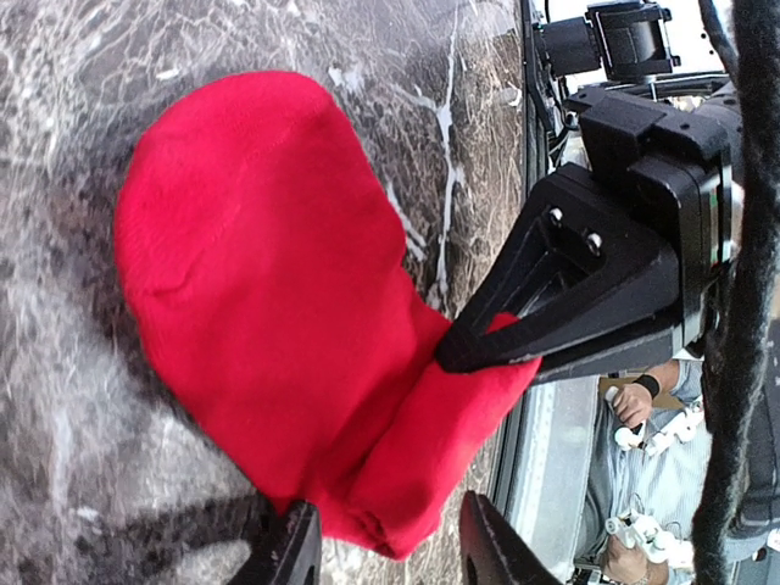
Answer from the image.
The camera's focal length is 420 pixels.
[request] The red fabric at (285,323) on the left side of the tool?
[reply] yes
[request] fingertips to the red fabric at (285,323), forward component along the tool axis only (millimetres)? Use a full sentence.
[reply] The forward distance from the fingertips along the tool axis to the red fabric at (285,323) is 18 millimetres.
